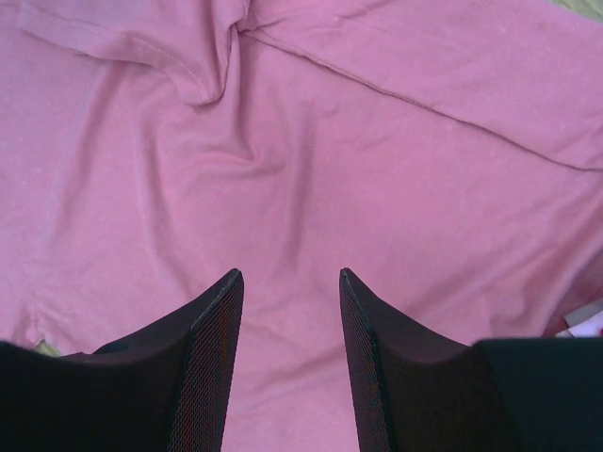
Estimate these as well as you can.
Moving straight along its axis, the tool tip reaches the level of the pink cloth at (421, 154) after 5 inches.
The left/right displacement of the pink cloth relative to the tool tip is 3 inches right.
